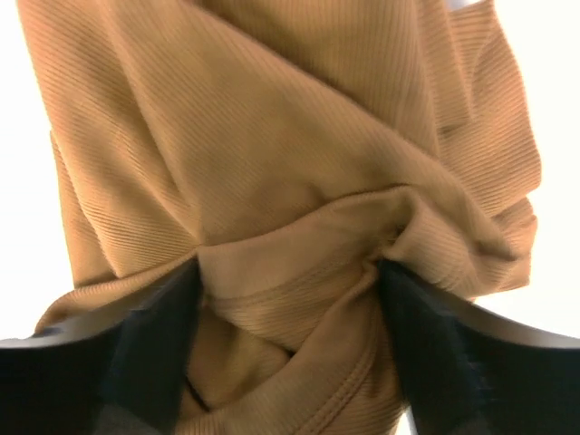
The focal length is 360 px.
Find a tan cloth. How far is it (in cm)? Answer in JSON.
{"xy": [285, 142], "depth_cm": 11.3}
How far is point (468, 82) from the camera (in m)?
0.116
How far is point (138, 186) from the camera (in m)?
0.122
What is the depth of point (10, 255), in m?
0.153
